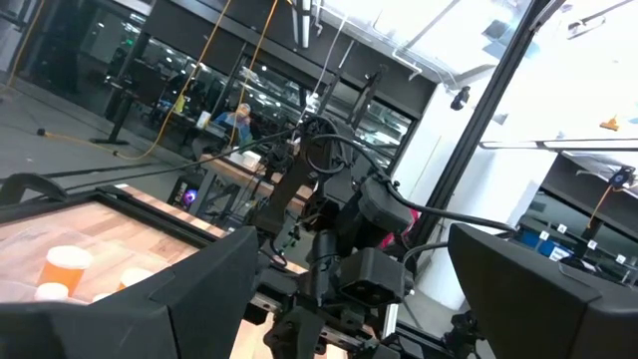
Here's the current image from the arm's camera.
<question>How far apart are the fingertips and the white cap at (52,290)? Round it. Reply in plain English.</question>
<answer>Straight-line range from the fingertips to the white cap at (52,290): 39 cm.</answer>
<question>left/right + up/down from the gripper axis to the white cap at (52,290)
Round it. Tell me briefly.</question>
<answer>Shift 30 cm to the left and 17 cm down.</answer>
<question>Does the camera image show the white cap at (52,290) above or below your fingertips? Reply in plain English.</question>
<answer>In the camera image, the white cap at (52,290) is below the fingertips.</answer>
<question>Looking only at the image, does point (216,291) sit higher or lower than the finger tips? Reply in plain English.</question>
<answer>Point (216,291) is lower in the image.</answer>
